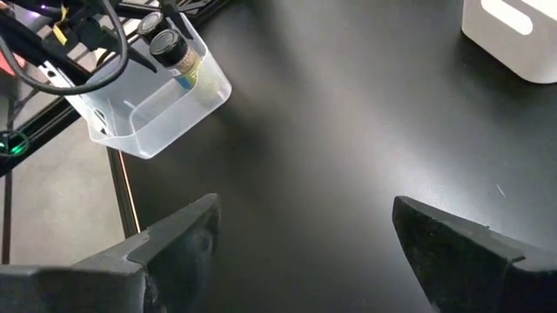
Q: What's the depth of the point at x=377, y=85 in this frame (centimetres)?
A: 35.0 centimetres
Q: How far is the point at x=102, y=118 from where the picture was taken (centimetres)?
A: 43.0 centimetres
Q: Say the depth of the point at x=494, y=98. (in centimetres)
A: 29.3 centimetres
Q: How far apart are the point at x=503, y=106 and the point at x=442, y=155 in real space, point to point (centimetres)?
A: 8.0 centimetres
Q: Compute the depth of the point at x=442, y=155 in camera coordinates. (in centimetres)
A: 28.8 centimetres
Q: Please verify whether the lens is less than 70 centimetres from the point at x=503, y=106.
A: yes
